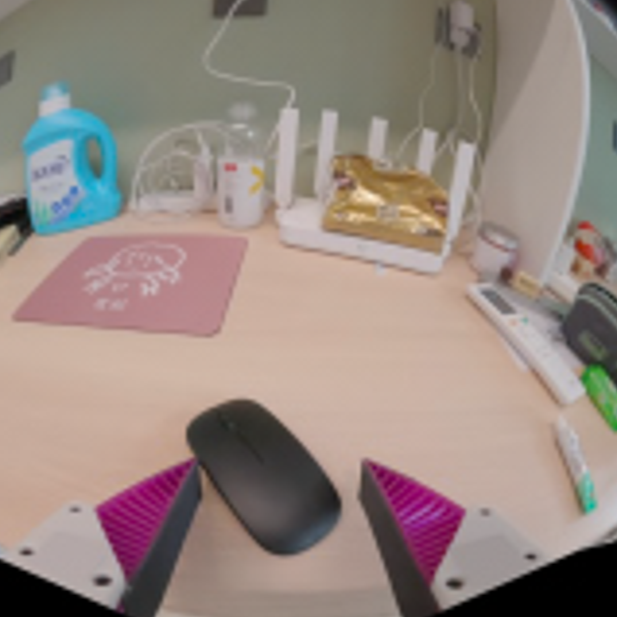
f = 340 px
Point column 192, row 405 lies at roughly 23.0 cm from the camera.
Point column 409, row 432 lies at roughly 23.2 cm from the camera.
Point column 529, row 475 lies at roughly 20.1 cm from the camera.
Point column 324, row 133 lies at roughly 46.7 cm from the camera.
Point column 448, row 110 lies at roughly 49.3 cm from the camera.
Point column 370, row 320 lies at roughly 33.8 cm from the camera.
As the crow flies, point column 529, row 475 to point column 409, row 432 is 11.5 cm.
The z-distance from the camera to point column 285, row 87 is 47.7 cm.
